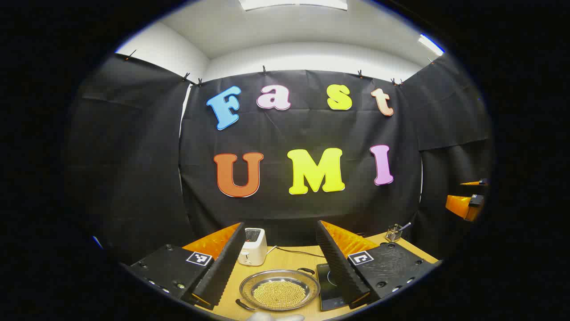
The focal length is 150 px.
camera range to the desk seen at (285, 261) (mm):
527
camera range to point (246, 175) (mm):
743
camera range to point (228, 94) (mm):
752
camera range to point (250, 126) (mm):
746
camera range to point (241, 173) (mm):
743
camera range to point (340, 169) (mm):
731
